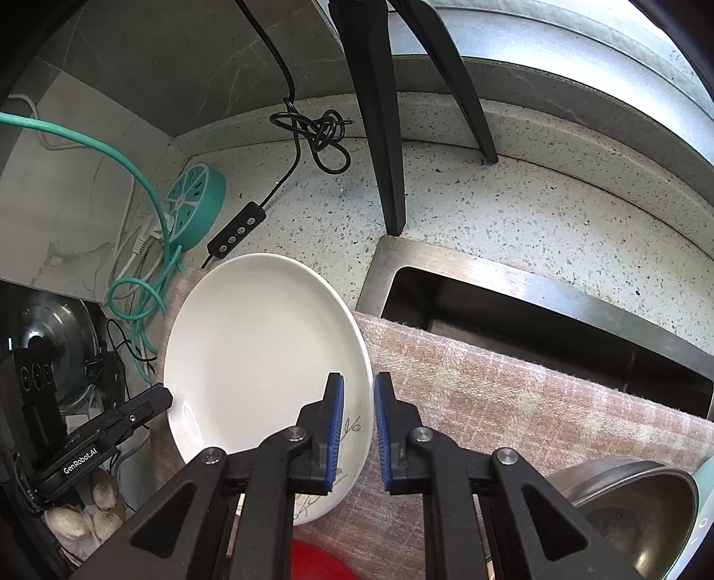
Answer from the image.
depth reading for the black tripod located at [379, 112] (inches) = 4.1
which farther the pinkish checked cloth located at [513, 411] or the speckled counter located at [513, 223] = speckled counter
measured depth of the steel sink located at [536, 308] (inches) = 6.1
pixel [412, 407]/pixel [487, 211] farther from lens = pixel [487, 211]
closest to lens, pixel [147, 467] or pixel [548, 120] = pixel [548, 120]
closest between pixel [293, 148] and pixel [344, 93] = pixel [344, 93]
line length the speckled counter located at [513, 223] to pixel [548, 120] (inches) = 3.4
